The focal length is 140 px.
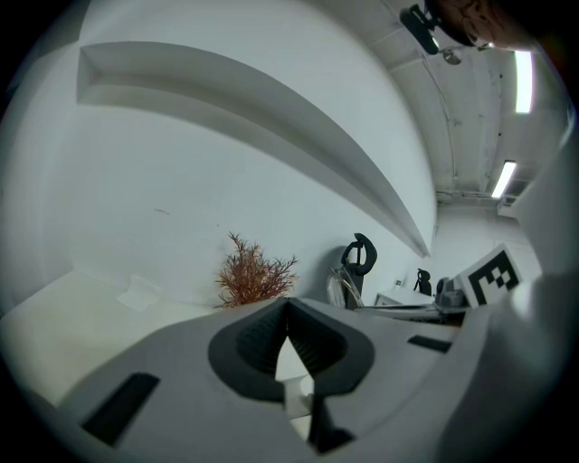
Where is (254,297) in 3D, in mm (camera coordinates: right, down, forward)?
(-94, 180, 347)

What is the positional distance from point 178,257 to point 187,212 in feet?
0.45

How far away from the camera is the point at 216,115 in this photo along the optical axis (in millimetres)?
325

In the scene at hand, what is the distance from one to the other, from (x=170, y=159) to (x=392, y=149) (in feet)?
3.35

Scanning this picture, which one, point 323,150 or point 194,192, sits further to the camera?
point 323,150

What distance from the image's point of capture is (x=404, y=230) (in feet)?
4.28

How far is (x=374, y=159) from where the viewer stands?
19.98 inches

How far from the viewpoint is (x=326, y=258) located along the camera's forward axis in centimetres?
64.6

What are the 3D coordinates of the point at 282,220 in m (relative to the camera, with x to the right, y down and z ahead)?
(-0.024, -0.042, 0.498)

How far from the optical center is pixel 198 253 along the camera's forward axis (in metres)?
0.37

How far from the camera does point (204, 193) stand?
0.36 meters

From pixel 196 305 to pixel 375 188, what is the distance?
1.04 metres

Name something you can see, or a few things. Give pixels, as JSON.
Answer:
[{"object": "glasses", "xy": [344, 288]}]

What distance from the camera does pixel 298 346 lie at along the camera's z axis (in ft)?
0.29

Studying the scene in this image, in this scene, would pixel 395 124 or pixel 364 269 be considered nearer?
pixel 364 269

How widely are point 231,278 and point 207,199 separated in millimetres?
241

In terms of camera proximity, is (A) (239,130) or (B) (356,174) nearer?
(A) (239,130)

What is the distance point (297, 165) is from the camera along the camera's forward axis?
49.8 cm
